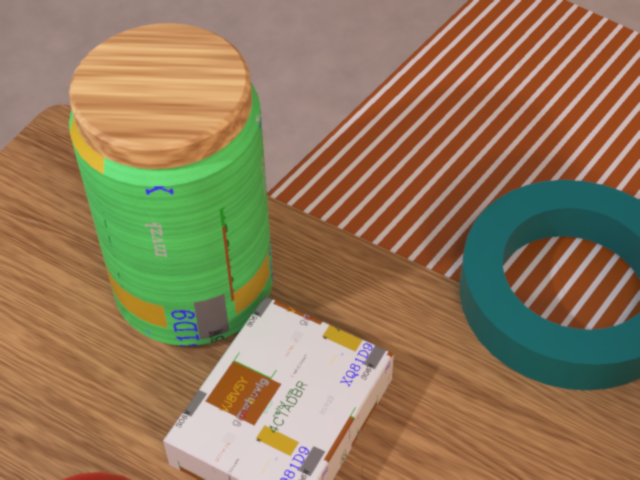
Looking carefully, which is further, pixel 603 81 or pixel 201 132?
pixel 603 81

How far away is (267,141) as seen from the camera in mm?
1849

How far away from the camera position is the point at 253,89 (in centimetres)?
49.4

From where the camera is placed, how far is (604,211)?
0.583 metres

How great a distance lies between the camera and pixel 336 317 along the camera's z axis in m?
0.573

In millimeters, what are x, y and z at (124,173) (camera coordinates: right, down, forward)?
(-81, -27, 462)

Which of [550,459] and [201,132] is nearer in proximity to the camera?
[201,132]

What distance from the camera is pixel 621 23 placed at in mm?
2019

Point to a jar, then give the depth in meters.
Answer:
(175,179), 0.461 meters

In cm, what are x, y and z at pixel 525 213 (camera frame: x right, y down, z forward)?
(10.7, -1.4, 58.3)

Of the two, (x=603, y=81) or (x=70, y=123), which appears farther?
(x=603, y=81)

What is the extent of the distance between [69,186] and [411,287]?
20.2cm

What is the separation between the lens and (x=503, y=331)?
53.8cm

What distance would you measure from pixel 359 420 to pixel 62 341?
6.26 inches

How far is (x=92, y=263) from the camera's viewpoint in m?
0.596

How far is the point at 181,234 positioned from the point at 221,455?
100 mm

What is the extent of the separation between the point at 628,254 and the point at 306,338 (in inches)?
7.12

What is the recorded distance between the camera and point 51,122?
0.661 m
